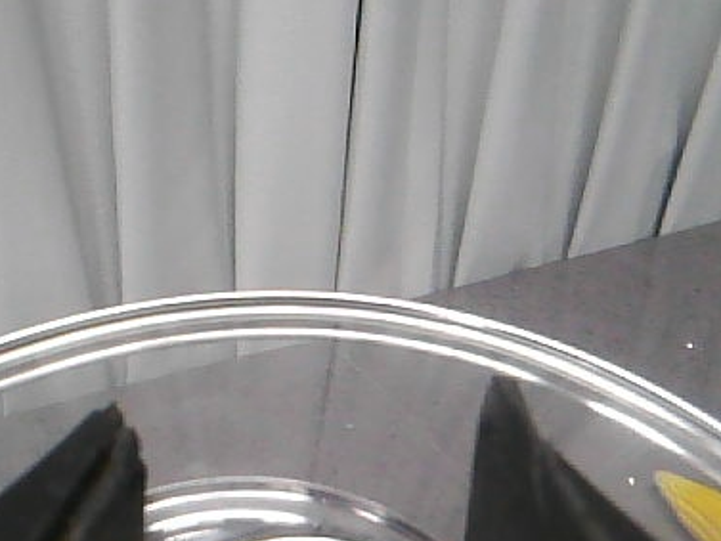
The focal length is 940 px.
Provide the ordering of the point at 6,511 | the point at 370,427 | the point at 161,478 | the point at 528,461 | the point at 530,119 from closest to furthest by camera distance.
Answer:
the point at 6,511 < the point at 528,461 < the point at 161,478 < the point at 370,427 < the point at 530,119

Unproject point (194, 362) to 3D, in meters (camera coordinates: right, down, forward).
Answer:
(-0.107, 0.059, 0.597)

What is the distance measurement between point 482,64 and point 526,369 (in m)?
0.598

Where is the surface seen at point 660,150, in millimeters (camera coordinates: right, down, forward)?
(290, -117, 923)

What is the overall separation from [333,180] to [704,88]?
399 millimetres

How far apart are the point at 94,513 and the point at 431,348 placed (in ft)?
0.368

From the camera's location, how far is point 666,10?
82.1cm

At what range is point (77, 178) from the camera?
628 mm

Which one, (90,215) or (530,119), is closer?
(90,215)

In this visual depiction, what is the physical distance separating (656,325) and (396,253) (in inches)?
9.39

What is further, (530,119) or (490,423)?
(530,119)

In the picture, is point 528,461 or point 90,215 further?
point 90,215

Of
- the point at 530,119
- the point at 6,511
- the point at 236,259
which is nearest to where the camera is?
the point at 6,511

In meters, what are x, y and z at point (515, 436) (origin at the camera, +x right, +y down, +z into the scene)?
(0.019, 0.020, 0.114)

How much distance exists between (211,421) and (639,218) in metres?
0.562

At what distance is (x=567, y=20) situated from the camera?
0.771 metres

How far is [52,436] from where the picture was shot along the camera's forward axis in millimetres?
523

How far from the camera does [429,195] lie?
804 mm

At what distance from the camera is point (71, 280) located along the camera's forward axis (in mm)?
658

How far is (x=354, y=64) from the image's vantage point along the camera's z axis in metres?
0.700

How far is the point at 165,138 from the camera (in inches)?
25.40

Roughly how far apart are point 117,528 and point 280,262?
2.144 ft

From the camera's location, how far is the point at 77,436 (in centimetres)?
10.5
